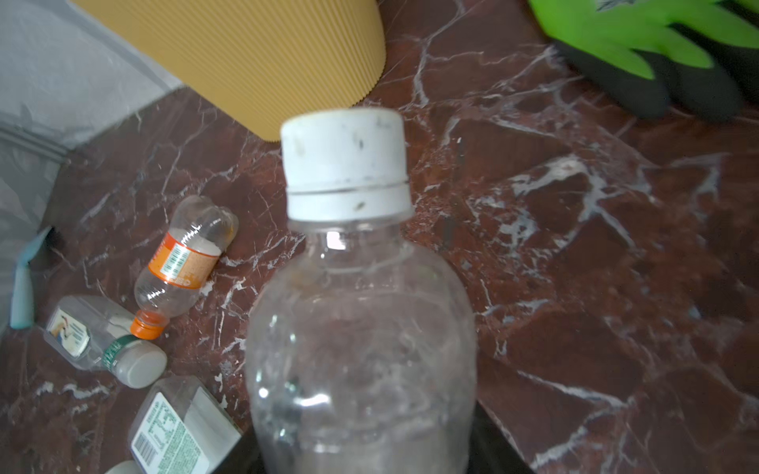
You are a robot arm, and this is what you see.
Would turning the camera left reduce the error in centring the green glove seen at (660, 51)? no
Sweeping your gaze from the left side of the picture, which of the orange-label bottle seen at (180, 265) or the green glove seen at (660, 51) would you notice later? the green glove
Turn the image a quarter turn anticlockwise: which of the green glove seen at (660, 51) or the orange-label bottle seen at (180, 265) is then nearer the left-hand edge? the green glove
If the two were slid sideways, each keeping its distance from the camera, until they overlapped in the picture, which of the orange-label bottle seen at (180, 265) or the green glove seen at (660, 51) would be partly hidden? the orange-label bottle
